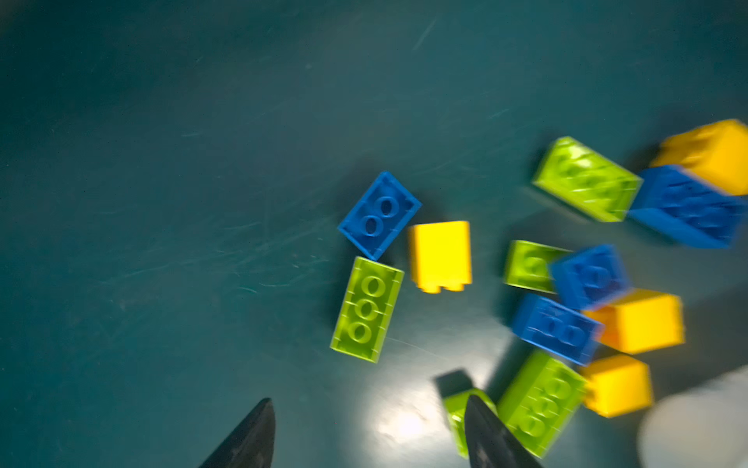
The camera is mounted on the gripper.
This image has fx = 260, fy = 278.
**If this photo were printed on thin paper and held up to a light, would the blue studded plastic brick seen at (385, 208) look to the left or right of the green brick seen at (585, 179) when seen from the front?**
left

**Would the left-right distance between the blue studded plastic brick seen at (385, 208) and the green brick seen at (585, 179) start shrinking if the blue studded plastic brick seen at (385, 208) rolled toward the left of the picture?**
no

